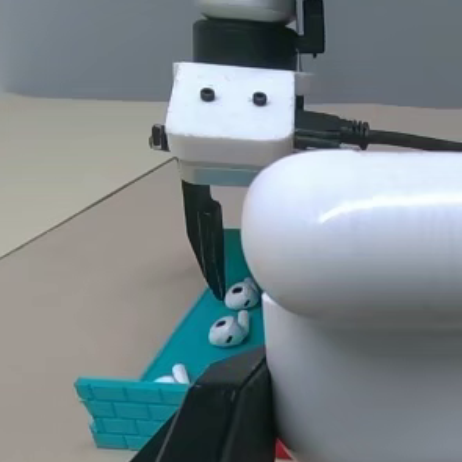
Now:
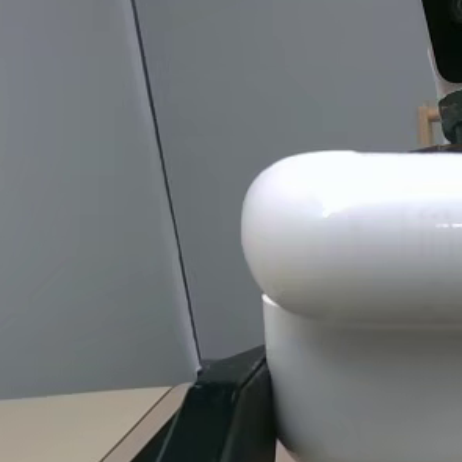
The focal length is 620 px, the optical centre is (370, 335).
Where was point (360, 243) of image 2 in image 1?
moved
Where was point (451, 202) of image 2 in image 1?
moved
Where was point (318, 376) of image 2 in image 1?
moved
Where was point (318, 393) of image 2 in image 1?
moved
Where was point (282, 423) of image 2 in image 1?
on the gripper
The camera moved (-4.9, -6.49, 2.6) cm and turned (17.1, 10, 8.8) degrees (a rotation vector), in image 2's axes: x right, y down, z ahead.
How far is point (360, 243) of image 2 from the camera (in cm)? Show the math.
In image 1: it moved, so can't triangulate
Depth by eye ≈ 7.0 cm
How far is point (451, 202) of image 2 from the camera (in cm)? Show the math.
In image 1: it moved, so can't triangulate
Depth by eye ≈ 7.1 cm
